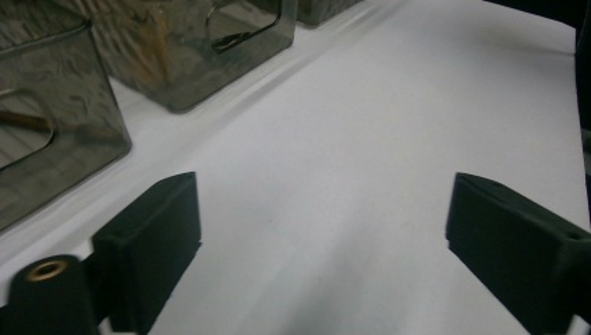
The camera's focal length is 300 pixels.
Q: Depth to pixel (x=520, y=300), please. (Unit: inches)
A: 2.6 inches
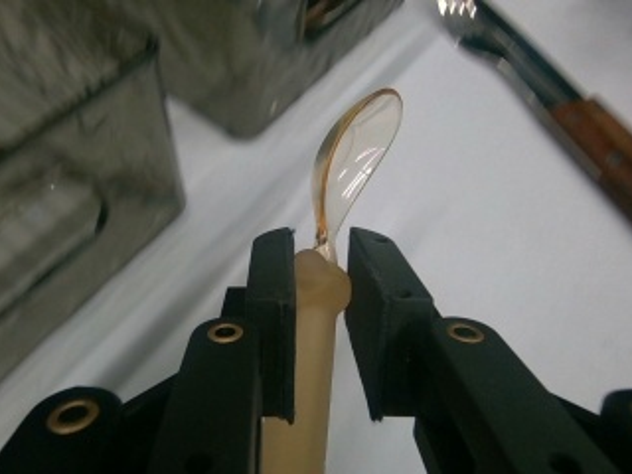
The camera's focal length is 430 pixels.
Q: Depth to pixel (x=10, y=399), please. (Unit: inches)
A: 5.2 inches
